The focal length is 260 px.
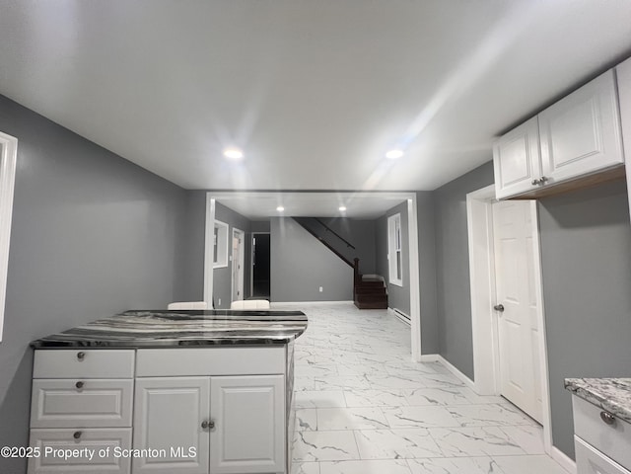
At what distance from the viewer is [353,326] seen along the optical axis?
17.4 feet

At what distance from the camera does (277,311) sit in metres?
2.52

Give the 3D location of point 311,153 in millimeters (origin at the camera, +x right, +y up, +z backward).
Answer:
(-40, 756, -2359)

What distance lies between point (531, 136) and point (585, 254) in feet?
2.65

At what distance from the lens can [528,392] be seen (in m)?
2.39

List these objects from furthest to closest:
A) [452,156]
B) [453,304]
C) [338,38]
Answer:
[453,304], [452,156], [338,38]

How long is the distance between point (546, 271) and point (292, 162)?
2.26 meters

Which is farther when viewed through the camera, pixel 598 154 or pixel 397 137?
pixel 397 137

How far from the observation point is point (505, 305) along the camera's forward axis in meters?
2.70

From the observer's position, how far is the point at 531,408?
2.35 metres

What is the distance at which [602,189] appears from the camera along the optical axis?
153cm

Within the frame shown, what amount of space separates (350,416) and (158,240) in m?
2.71

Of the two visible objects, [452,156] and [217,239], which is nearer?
[452,156]

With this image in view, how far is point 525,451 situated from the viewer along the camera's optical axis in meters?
1.96

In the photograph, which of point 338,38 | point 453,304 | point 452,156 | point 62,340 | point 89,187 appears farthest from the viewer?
point 453,304

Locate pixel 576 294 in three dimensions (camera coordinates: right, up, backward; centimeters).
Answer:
(169, -37, -168)

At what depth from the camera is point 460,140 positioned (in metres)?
2.10

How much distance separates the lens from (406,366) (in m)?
3.42

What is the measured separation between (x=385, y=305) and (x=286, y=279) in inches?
108

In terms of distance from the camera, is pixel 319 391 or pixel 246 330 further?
pixel 319 391

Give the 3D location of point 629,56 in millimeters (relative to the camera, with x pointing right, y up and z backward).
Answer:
(1429, 819, -1183)

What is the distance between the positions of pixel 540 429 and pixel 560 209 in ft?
6.17

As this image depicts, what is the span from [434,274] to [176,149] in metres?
3.45
